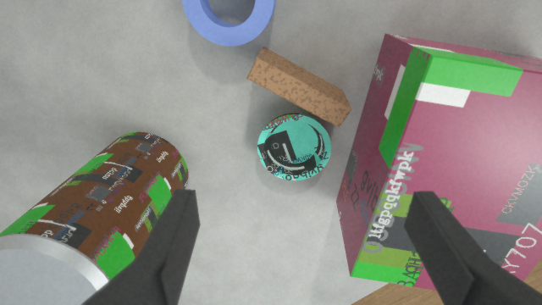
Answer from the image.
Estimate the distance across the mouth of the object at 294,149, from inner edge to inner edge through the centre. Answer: ~0.043 meters.
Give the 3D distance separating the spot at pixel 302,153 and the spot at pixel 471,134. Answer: ~0.115 meters.
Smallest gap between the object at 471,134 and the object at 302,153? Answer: ~0.017 meters.
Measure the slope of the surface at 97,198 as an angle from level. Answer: ~90 deg.
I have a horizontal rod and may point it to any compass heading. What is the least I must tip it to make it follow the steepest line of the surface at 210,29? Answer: ~0 deg.
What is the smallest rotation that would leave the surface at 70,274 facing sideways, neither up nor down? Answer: ~90 deg.
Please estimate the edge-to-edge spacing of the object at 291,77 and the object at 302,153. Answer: ~0.010 meters.
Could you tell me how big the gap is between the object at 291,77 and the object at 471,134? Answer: ~0.017 meters.
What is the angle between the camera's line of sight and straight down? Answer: ~27 deg.
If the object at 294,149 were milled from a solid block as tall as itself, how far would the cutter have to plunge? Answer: ~0.011 meters.
